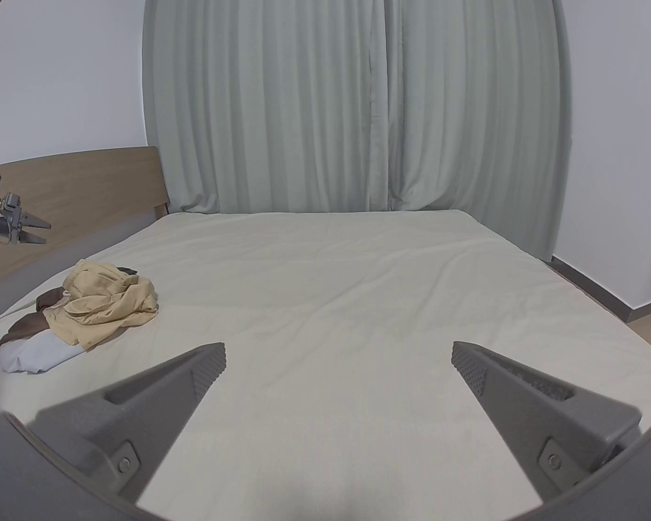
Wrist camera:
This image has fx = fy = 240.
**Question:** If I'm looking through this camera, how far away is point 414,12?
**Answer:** 0.861m

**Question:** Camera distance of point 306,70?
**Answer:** 1.112m

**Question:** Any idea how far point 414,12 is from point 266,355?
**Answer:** 1.702m

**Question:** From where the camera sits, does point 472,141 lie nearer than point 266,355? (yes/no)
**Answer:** no

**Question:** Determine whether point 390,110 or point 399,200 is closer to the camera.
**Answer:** point 390,110

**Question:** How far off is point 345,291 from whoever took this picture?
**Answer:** 0.663m

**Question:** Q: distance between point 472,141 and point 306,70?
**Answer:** 1.066m

